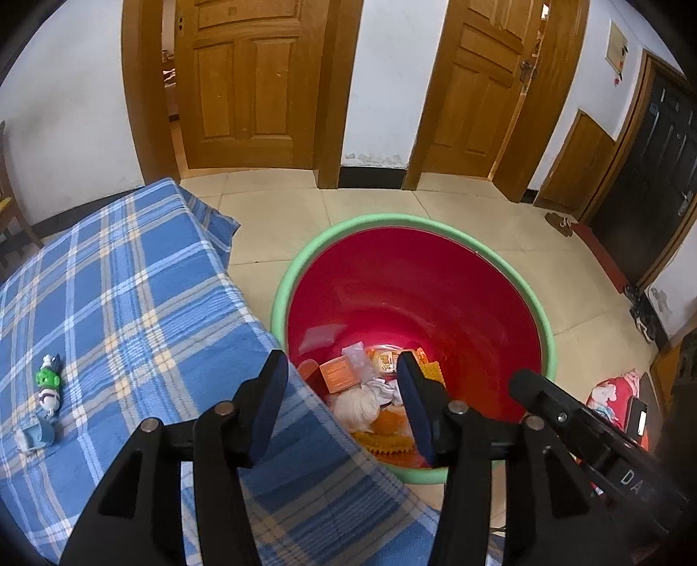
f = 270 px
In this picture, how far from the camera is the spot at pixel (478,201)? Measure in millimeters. about 1456 millimeters
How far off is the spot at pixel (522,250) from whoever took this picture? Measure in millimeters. about 1218 millimeters
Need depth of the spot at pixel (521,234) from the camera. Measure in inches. about 51.9 inches
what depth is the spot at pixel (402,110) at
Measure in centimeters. about 100.8 centimeters
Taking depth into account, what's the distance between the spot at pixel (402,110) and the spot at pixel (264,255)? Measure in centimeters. about 88.9 centimeters
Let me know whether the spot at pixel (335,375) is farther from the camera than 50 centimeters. no
